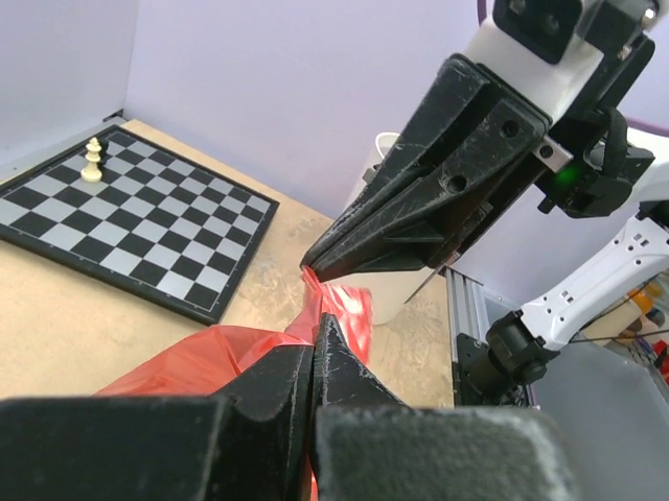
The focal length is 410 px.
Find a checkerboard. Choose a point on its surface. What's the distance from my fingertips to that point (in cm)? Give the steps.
Where the fingertips would meet: at (318, 321), depth: about 14.8 cm
Checkerboard: at (168, 230), depth: about 57.7 cm
Forward = object depth - fingertip depth = 57.7 - 14.8 = 42.9 cm
Right of the fingertips: about -23.7 cm
Down from the fingertips: about -5.8 cm
Straight-line distance = sqrt(forward^2 + right^2 + down^2) = sqrt(42.9^2 + (-23.7)^2 + (-5.8)^2) = 49.4 cm
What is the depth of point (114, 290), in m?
0.491
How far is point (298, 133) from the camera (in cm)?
78.2
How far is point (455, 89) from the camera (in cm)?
18.8
